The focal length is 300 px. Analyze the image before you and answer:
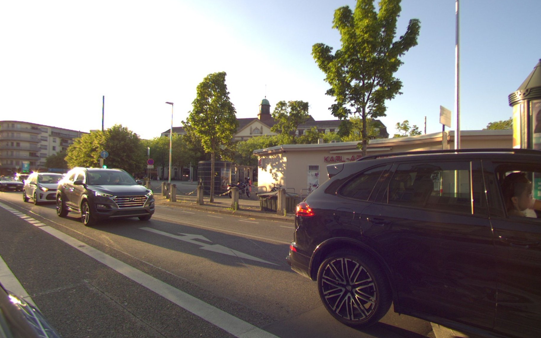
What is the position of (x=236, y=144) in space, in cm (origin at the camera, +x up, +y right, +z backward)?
(233, -336, -2945)

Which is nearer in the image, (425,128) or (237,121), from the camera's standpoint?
(237,121)

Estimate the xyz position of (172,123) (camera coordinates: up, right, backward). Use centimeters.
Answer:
(344, -771, -2315)

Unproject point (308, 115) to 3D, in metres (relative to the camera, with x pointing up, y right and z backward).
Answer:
(5.99, 4.27, -33.83)

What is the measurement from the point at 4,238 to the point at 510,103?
1516cm

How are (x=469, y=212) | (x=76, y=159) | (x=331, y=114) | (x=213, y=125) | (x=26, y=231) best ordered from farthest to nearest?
(x=76, y=159) → (x=213, y=125) → (x=331, y=114) → (x=26, y=231) → (x=469, y=212)

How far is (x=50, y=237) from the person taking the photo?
6.98m

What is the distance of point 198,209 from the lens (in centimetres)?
1487

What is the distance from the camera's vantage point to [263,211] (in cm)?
1334

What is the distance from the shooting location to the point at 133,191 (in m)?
8.81

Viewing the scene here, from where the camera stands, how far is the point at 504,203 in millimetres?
2617

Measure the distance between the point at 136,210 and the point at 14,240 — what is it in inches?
106

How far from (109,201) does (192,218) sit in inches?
136

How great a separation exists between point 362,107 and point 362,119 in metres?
0.66

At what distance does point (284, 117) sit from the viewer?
106ft

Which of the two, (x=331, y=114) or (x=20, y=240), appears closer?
(x=20, y=240)

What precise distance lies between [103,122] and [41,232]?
32541 millimetres

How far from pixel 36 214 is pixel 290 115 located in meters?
23.9

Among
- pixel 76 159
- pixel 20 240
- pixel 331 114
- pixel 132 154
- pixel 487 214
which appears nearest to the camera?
pixel 487 214

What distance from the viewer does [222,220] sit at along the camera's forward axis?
11.2 m

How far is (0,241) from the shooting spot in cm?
651

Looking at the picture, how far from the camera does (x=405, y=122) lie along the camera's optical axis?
4372 cm

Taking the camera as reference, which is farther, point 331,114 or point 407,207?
point 331,114
